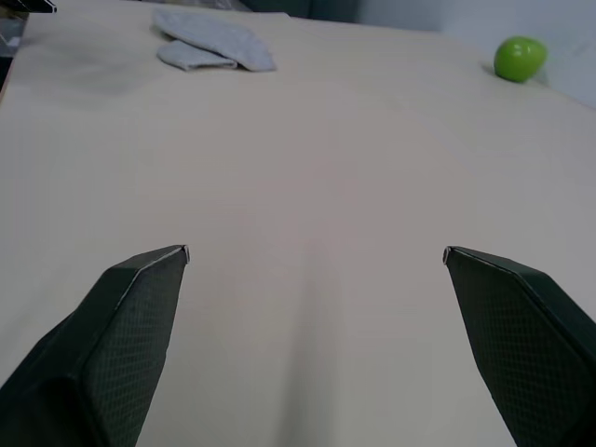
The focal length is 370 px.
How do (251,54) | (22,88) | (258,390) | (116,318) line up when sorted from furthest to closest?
(251,54) > (22,88) > (258,390) > (116,318)

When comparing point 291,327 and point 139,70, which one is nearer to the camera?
point 291,327

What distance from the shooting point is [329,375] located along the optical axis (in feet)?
0.518

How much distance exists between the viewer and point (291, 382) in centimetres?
15.3

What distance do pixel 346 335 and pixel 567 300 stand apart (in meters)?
0.118

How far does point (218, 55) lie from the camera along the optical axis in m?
0.436

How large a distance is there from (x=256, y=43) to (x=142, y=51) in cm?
14.6

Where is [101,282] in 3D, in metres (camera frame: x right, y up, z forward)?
(-0.038, -0.012, 0.069)

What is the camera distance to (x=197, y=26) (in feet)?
1.609

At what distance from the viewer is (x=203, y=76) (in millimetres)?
392

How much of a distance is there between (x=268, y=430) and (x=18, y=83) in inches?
14.31

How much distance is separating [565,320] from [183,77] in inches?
15.69

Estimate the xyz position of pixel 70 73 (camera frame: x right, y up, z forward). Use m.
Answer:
(-0.226, 0.146, 0.356)

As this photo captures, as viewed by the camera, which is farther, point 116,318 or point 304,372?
point 304,372

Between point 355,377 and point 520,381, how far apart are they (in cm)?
9.9

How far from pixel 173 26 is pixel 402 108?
31.9cm

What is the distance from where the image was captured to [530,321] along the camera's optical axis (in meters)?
0.066

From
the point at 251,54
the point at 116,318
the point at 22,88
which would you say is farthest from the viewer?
the point at 251,54

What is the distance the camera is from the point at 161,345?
0.082 m

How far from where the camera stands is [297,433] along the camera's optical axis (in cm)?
13.8

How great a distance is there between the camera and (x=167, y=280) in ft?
0.284

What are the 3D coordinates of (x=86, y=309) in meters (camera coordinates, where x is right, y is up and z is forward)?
(-0.037, -0.015, 0.063)
